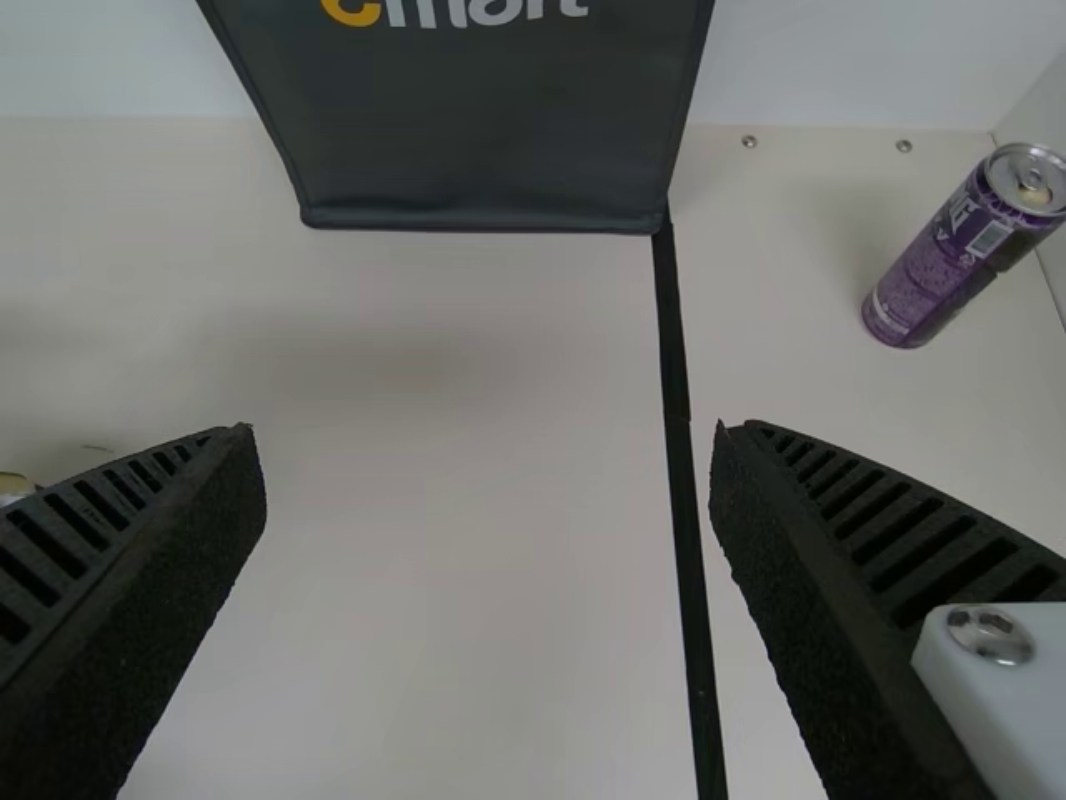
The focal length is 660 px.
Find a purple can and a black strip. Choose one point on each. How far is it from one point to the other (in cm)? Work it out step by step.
Purple can: pixel (1008, 207), depth ≈ 36.8 cm
Black strip: pixel (708, 750), depth ≈ 38.2 cm
Gap across the image ≈ 35.8 cm
Depth gap = 38.2 - 36.8 = 1.4 cm
Total distance = √(gap across the image² + depth gap²) = √(35.8² + 1.4²) = 35.8 cm
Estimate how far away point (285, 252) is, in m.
0.521
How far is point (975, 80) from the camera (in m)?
0.544
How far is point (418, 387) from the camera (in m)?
0.475
